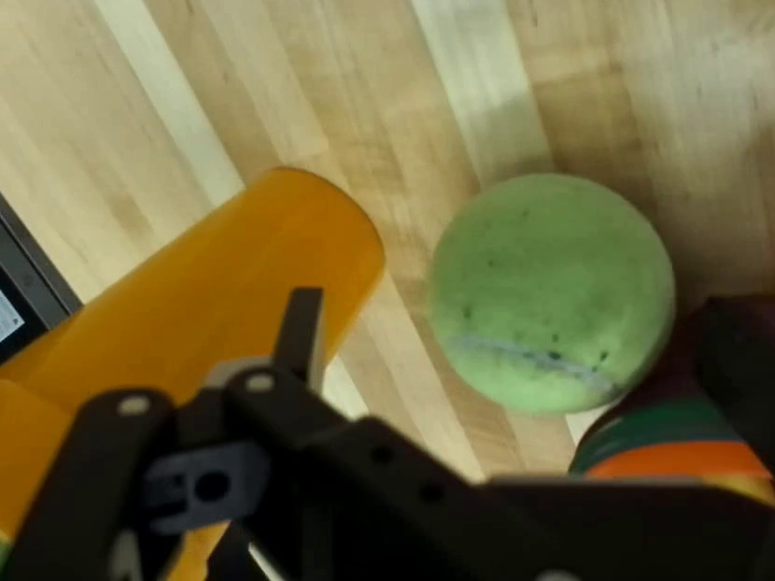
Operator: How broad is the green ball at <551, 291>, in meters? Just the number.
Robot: 0.060
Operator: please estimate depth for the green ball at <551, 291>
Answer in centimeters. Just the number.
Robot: 15.5
